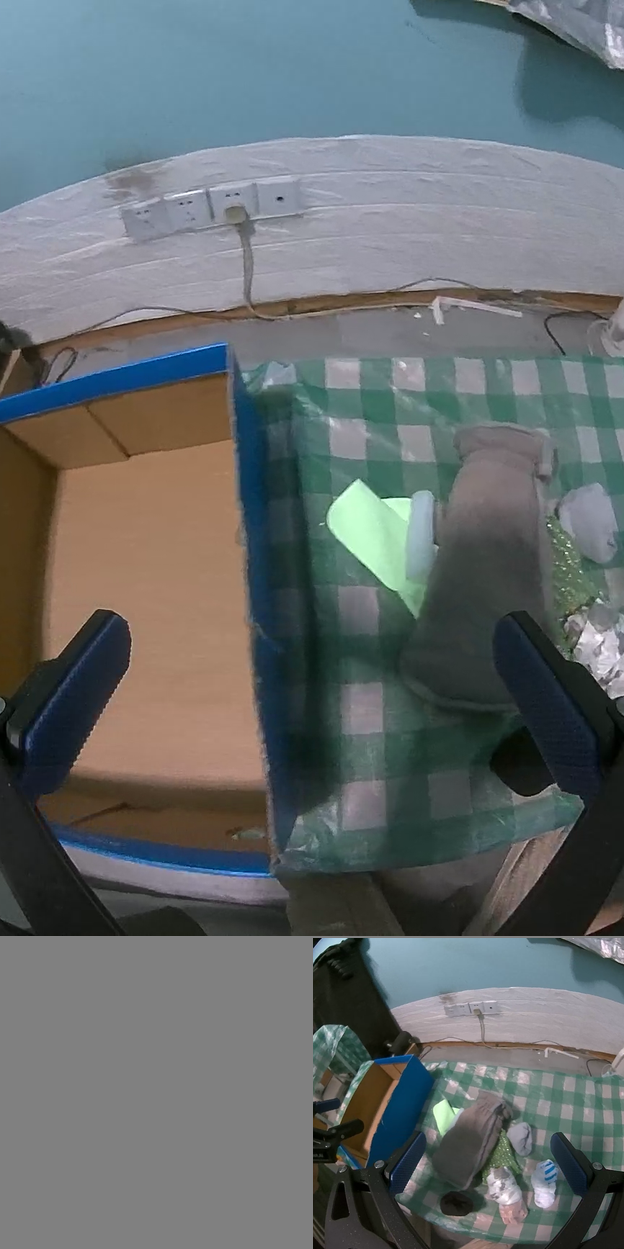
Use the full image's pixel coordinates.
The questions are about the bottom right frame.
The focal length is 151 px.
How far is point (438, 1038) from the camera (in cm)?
104.7
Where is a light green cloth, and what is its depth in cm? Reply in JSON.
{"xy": [444, 1116], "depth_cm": 34.2}
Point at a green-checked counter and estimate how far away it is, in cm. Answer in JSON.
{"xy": [579, 1103], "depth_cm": 31.1}
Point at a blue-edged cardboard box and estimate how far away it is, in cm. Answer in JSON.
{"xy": [379, 1103], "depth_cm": 43.1}
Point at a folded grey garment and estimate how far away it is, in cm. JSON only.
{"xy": [469, 1142], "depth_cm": 27.4}
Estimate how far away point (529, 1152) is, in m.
0.270
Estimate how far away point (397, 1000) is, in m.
0.776
